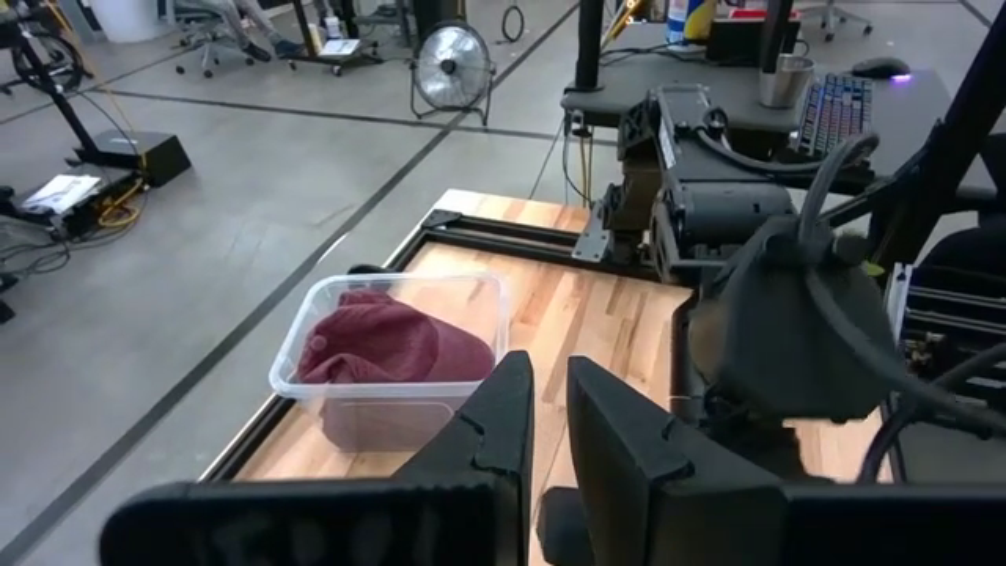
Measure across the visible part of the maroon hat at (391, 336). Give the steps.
Physical size ~ 19.7 cm
Edges: (307, 336), (475, 336)
Size in the image = 475 - 307 = 168 px
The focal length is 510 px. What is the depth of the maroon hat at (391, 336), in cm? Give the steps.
Depth = focal length * physical size / size in the image = 510 * 19.7 / 168 = 59.8 cm
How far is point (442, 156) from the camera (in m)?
3.07
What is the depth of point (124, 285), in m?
2.35
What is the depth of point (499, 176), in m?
2.84
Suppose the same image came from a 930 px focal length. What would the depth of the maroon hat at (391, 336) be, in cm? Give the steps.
Depth = focal length * physical size / size in the image = 930 * 19.7 / 168 = 109.1 cm
